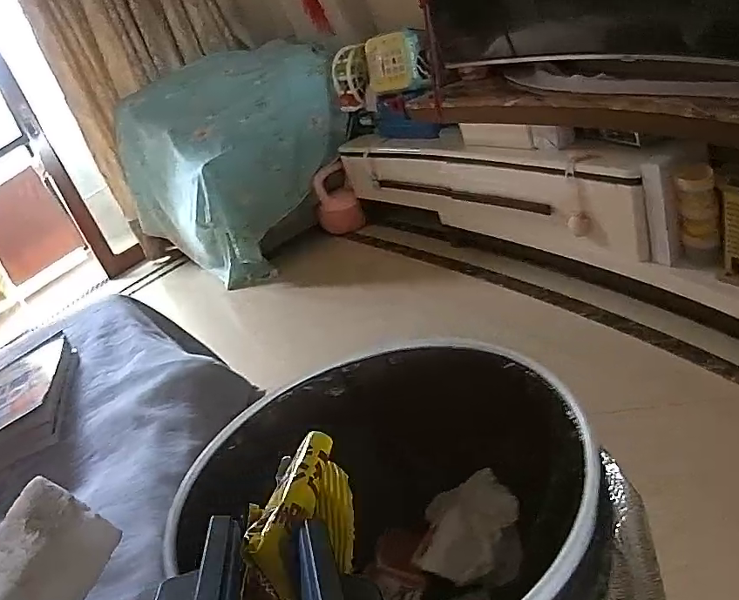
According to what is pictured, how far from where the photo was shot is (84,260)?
315.1cm

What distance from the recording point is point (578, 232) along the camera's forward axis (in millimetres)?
1147

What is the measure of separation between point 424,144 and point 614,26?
2.237 feet

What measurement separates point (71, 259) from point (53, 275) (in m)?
0.174

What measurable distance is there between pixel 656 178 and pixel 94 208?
2.504m

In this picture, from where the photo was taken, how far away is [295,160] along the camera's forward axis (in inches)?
72.69

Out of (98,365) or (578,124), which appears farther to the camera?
(578,124)

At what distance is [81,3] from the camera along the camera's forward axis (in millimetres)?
2028

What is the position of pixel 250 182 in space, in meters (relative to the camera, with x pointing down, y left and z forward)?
(-0.410, 0.391, 1.791)

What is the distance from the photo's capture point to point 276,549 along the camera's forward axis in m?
0.115

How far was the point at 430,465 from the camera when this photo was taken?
0.328 meters

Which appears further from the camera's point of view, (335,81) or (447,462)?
(335,81)

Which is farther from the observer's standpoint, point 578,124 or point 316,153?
point 316,153

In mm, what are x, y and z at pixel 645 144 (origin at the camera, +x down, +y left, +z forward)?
(-357, -610, 1035)

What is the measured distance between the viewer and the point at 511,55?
127.8 centimetres

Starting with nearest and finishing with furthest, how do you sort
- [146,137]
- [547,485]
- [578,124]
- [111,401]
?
[547,485] < [111,401] < [578,124] < [146,137]

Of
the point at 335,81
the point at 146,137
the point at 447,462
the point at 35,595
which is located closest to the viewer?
the point at 35,595

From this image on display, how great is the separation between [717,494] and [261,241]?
1.640 meters

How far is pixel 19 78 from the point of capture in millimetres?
2114

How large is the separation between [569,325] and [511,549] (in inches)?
36.61

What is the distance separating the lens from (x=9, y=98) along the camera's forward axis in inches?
82.31

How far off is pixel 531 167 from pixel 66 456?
1.108m

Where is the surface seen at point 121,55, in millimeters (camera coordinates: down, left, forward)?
(-1237, 1105, 2217)
